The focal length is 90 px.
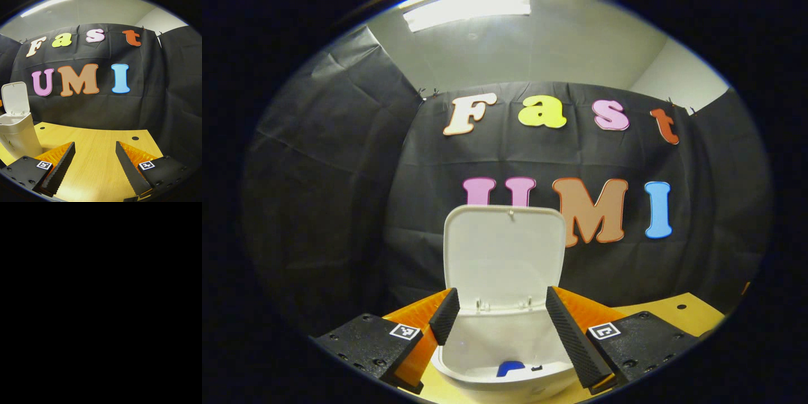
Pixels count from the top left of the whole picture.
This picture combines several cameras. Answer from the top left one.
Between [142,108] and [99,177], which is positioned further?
[142,108]

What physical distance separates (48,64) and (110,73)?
60.7 centimetres

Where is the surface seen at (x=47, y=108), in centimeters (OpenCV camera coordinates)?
(-52.9, 7.5, 79.9)

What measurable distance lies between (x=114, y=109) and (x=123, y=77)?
0.323 m

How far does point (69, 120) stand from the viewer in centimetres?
81.5

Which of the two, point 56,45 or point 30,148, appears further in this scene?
point 56,45

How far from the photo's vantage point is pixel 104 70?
0.760 meters

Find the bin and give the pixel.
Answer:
(15, 136)

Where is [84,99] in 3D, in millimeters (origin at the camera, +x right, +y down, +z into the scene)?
(-145, -12, 786)

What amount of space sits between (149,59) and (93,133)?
0.936 metres

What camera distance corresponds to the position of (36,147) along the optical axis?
0.315 metres

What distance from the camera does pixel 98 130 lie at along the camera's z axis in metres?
0.726

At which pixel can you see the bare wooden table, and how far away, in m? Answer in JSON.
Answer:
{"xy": [97, 160], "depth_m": 0.380}

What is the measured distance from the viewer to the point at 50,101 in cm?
78.8

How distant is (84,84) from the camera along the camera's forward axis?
2.501 feet

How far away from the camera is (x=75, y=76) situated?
29.44 inches

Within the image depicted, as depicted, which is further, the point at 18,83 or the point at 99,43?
the point at 99,43

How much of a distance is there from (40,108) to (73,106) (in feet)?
1.238

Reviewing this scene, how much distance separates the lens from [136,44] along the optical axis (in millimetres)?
740
